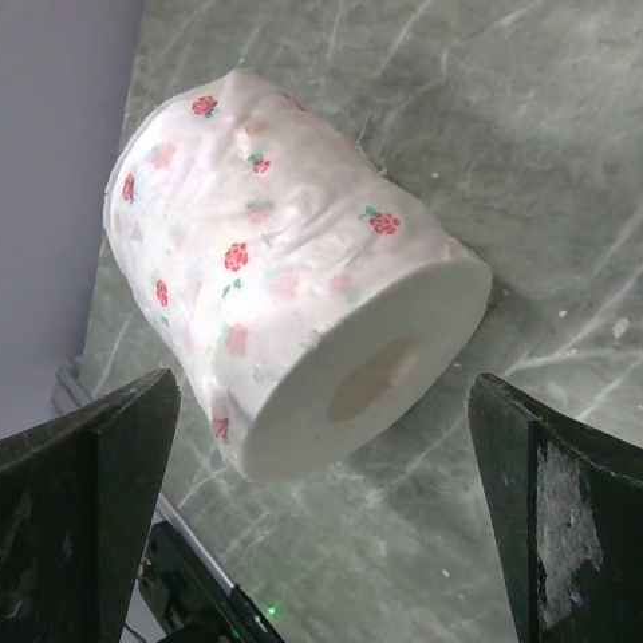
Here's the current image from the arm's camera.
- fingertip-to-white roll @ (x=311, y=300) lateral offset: left: 0.006 meters
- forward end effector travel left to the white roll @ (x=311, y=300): 0.013 meters
